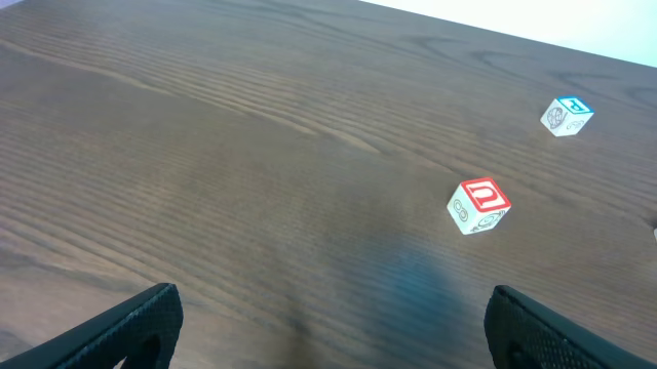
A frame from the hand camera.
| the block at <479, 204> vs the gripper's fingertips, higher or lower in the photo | higher |
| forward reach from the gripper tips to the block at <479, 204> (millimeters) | 147 |
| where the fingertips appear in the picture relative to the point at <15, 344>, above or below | above |
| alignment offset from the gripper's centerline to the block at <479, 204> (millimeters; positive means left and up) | (-112, -50) |
